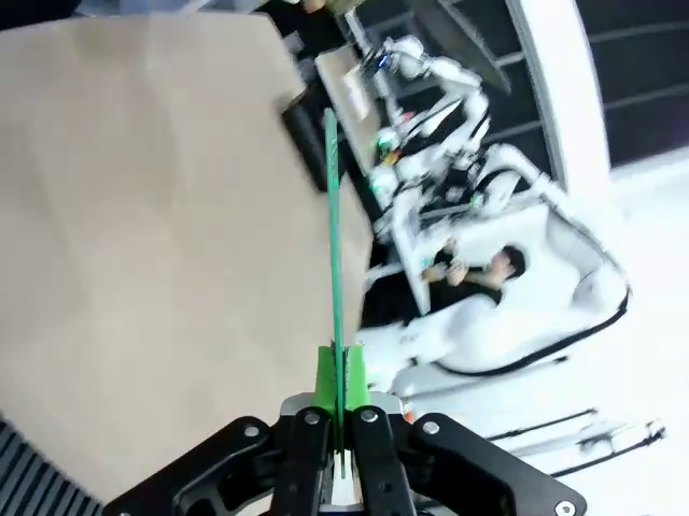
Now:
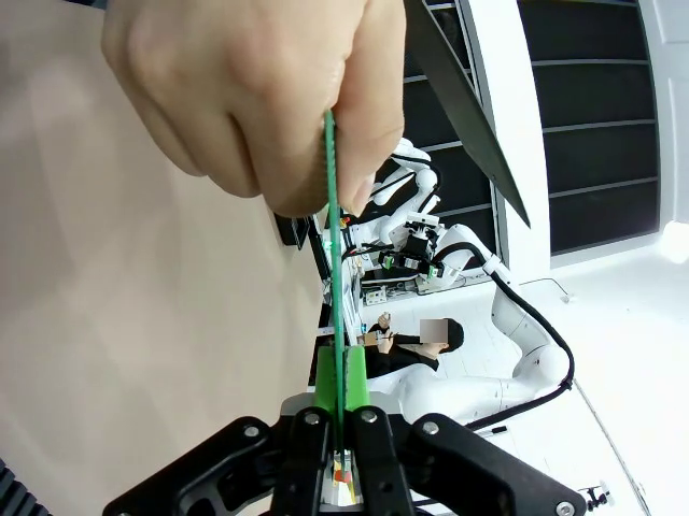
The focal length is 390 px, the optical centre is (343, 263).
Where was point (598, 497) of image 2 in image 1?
[654, 433]
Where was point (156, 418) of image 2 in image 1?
[187, 384]
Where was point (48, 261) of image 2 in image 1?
[61, 262]
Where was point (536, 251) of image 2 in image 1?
[593, 165]
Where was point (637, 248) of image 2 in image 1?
out of view
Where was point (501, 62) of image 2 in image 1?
out of view
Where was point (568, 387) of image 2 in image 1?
[624, 312]
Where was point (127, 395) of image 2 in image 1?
[154, 367]
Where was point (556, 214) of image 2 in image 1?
[612, 125]
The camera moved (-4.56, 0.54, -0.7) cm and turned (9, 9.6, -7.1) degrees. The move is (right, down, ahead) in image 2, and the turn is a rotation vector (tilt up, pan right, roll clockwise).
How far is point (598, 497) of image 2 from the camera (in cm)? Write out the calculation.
Match in image 1: (654, 433)
Lens distortion: too large to triangulate
Estimated depth ~ 57.5 cm
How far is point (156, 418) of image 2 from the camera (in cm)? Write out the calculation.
Match in image 1: (187, 384)
Lens distortion: too large to triangulate
Estimated depth ~ 25.2 cm
